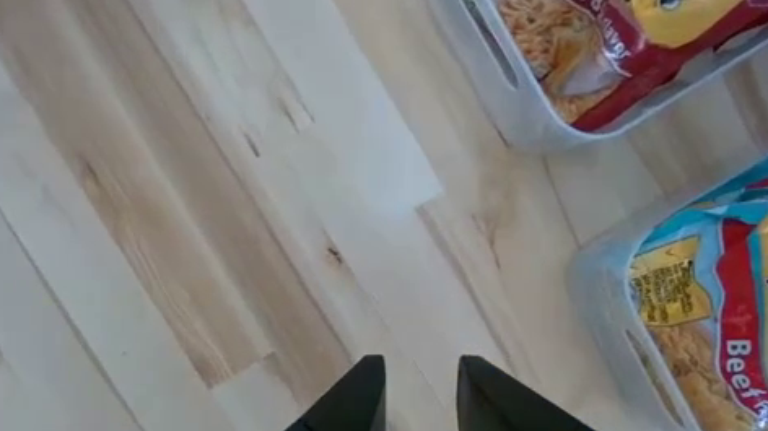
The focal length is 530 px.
The TCP must translate sideways to align with the blue-packet bin @ (759, 319), by 14.7 cm to the right.
